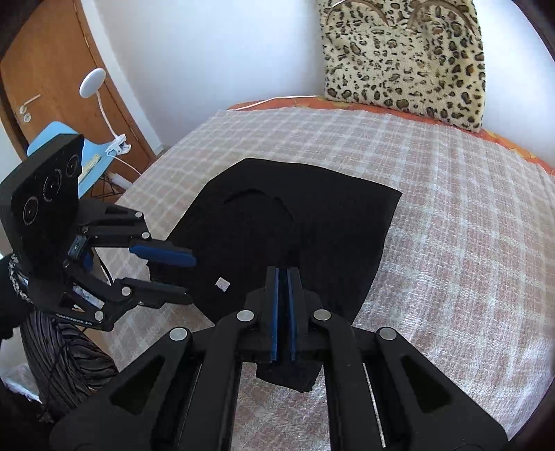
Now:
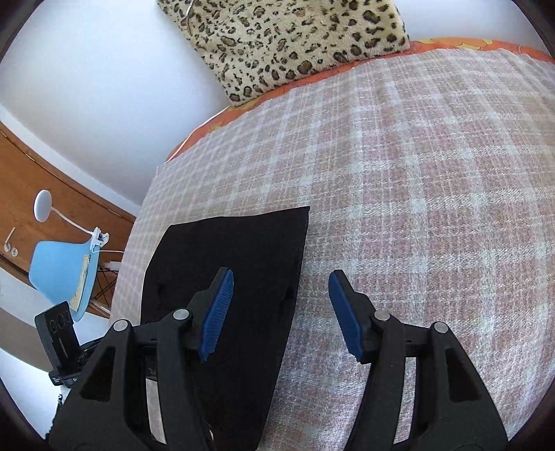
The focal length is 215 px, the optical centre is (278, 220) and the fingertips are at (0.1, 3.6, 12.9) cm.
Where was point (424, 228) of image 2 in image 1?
[464, 235]
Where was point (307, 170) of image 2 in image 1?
[397, 173]
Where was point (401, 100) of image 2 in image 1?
[465, 163]
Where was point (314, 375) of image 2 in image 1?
[386, 307]
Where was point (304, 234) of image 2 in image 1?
[394, 208]
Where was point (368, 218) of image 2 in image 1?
[435, 216]
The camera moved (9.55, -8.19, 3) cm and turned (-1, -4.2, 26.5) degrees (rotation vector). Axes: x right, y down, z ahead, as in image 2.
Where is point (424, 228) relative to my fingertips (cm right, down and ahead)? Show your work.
Same point in image 1: (464, 235)
Lens distortion: too large to triangulate
Depth by eye ≈ 11.4 cm
Right of the camera ≈ 9.2 cm
Down from the camera ≈ 0.5 cm
From the fingertips = (right, down, depth) - fingertips = (9.2, 0.5, 11.4) - (0.1, 3.6, 12.9) = (9.1, -3.1, -1.5) cm
Between the fingers? no
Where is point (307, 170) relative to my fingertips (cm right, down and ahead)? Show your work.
Same point in image 1: (397, 173)
Lens distortion: too large to triangulate
Depth by eye ≈ 19.5 cm
Right of the camera ≈ 2.7 cm
Down from the camera ≈ -4.7 cm
From the fingertips = (right, down, depth) - fingertips = (2.7, -4.7, 19.5) - (0.1, 3.6, 12.9) = (2.6, -8.3, 6.6) cm
Between the fingers? no
